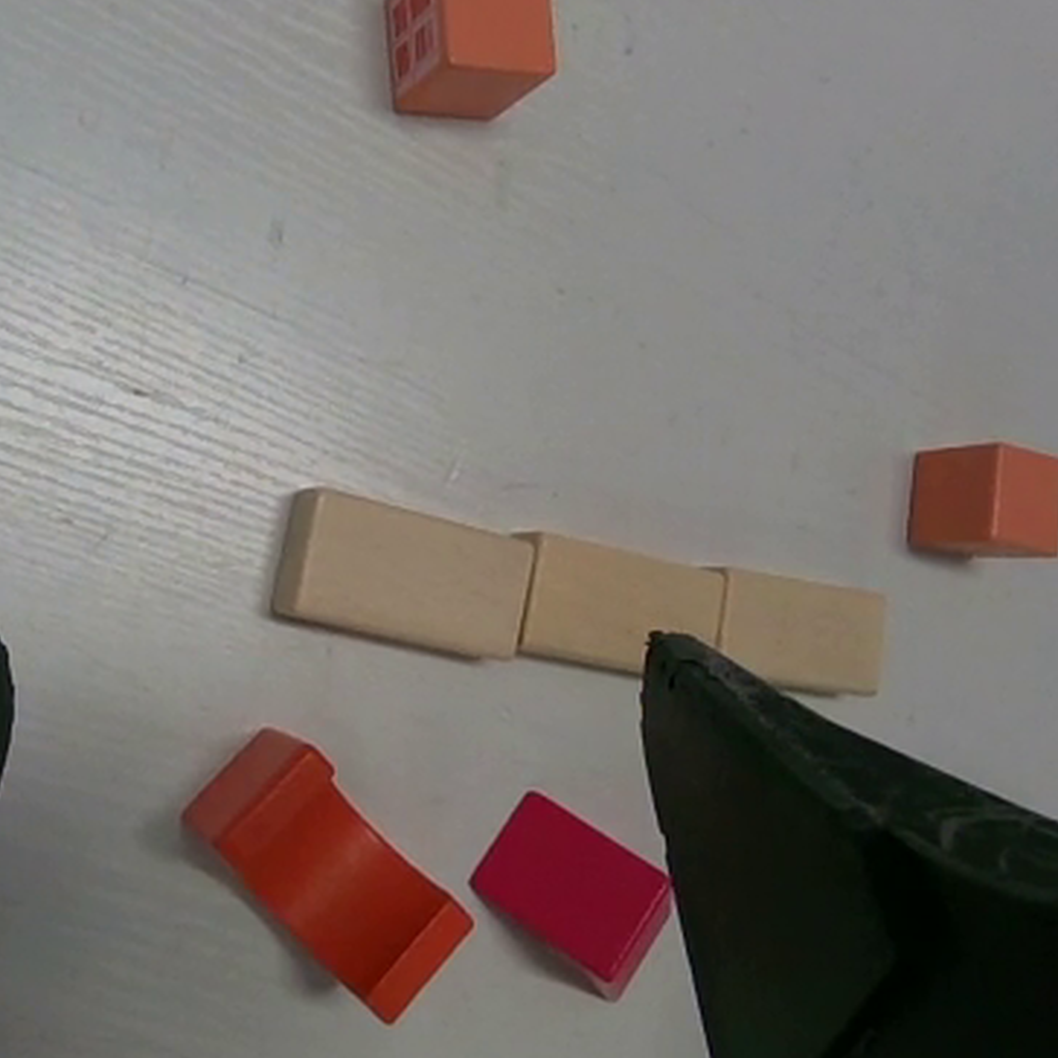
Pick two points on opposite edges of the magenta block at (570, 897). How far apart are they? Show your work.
Actual size: about 3.1 cm
Endpoints: (540, 943), (609, 839)
Size in pixels = sqrt((609 - 540)^2 + (943 - 839)^2) = 125 px
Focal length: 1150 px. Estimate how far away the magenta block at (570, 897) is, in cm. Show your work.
Distance = focal length * actual size / size in pixels = 1150 * 3.1 / 125 = 28.5 cm
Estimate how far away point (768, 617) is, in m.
0.31
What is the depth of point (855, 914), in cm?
8.4
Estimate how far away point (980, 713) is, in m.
0.36
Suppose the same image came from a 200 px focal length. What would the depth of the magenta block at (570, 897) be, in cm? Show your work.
Distance = focal length * actual size / size in pixels = 200 * 3.1 / 125 = 5.0 cm
